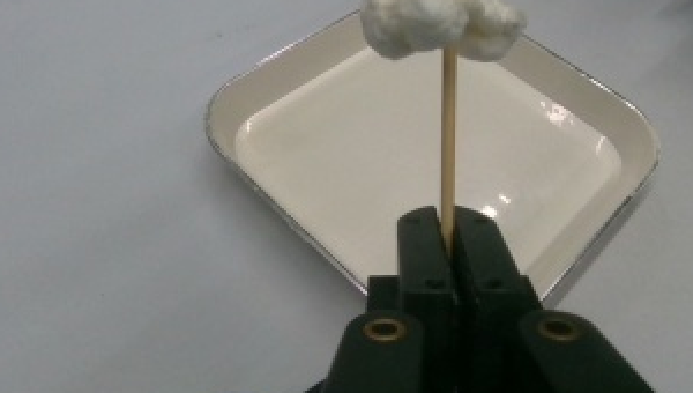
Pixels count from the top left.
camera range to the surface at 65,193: 20.4 cm.
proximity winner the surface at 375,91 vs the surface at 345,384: The surface at 345,384.
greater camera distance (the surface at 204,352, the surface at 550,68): The surface at 550,68.
